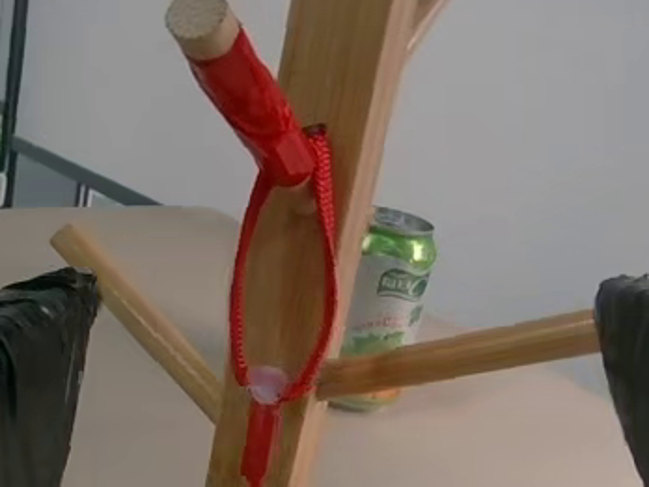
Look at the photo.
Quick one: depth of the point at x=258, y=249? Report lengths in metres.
It's about 0.146 metres away.

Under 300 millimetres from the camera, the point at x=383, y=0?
Yes

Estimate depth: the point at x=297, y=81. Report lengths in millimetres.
141 millimetres, roughly.

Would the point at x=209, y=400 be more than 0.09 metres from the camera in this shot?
Yes

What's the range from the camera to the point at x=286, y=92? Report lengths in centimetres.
Around 14.2 centimetres.

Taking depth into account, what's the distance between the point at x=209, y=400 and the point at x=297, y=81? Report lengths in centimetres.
The distance is about 7.1 centimetres.

